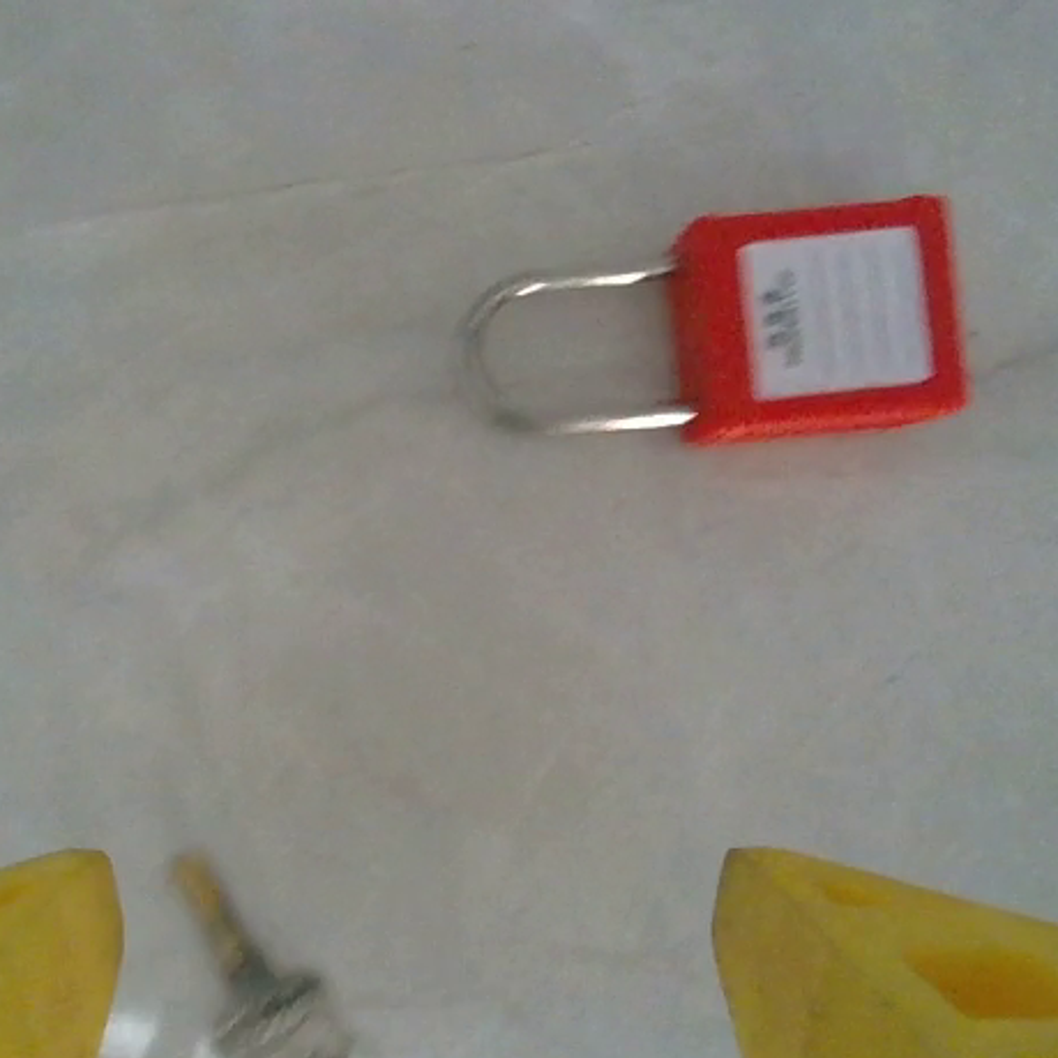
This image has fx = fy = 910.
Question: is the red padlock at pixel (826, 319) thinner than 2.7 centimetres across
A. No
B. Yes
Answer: A.

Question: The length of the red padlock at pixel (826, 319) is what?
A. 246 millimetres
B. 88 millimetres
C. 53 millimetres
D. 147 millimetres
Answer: B.

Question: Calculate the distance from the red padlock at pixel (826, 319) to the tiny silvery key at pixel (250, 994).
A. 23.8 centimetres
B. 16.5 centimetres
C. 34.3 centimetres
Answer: B.

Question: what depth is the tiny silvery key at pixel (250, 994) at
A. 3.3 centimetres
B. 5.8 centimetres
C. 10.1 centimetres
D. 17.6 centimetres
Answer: D.

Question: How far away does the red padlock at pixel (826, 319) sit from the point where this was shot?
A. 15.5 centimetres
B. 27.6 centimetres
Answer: A.

